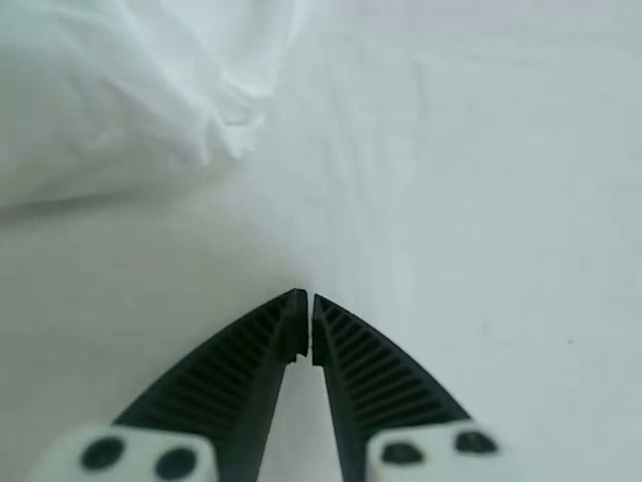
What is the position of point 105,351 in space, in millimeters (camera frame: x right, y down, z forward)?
(-61, 30, 124)

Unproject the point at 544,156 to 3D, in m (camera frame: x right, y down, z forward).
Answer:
(0.061, -0.025, 0.131)

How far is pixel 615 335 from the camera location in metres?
0.138

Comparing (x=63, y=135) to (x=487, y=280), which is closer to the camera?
(x=63, y=135)

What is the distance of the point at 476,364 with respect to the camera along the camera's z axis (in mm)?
134

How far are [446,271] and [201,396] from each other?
76mm

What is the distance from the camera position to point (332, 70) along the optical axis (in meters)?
0.123

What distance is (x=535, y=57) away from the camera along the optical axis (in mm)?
128

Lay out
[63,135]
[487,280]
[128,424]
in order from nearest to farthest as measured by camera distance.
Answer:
[128,424]
[63,135]
[487,280]

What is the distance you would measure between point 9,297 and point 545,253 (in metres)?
0.149

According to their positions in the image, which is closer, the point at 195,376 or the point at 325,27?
the point at 195,376

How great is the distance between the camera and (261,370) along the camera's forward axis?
98 millimetres

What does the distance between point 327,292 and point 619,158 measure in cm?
9.4

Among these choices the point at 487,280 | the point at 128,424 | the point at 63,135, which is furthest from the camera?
the point at 487,280

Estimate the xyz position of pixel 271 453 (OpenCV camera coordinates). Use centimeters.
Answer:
(-1.7, 6.1, 13.1)

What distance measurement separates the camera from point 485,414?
136 mm

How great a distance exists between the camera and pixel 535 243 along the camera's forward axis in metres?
0.133

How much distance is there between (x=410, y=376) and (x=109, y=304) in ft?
0.269

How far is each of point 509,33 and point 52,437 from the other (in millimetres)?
169

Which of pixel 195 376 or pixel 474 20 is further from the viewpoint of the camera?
pixel 474 20

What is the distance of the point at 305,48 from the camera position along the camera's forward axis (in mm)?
122

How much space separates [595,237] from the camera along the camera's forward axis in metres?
0.134

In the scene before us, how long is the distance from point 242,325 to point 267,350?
1.0 centimetres
